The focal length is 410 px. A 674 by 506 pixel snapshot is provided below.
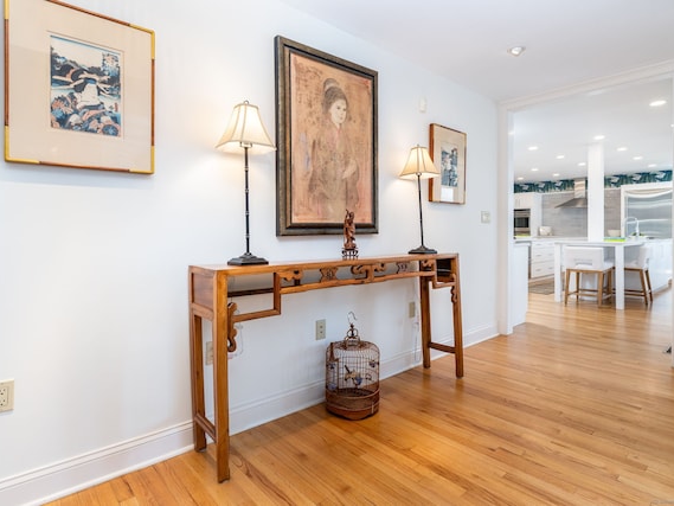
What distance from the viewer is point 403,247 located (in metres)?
2.96

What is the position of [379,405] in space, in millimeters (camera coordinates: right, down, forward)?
(244, 875, 2352)

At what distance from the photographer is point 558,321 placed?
4.44 metres

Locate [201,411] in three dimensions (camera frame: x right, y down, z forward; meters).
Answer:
(-0.61, 0.72, 1.87)

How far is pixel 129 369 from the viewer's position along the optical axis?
1.73 metres

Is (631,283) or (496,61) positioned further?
(631,283)

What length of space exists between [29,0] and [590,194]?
21.8 ft

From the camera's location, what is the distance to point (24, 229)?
1.49 metres

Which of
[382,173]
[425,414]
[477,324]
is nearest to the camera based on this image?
[425,414]

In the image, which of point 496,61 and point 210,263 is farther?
point 496,61

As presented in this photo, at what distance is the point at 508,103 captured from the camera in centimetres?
378

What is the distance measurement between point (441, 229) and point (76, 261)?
2.50 m

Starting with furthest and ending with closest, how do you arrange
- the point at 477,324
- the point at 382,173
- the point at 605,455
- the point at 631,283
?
the point at 631,283, the point at 477,324, the point at 382,173, the point at 605,455

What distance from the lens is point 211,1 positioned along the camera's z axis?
1927mm

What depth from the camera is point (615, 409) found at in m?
2.29

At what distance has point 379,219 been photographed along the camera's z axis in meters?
2.76

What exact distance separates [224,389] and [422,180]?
2.11m

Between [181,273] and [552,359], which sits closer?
[181,273]

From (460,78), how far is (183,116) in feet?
7.65

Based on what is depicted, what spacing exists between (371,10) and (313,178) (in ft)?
3.17

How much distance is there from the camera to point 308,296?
2377 millimetres

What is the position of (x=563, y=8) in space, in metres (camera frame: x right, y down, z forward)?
(1.23, -1.33, 2.24)

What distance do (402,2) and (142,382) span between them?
2.26 m
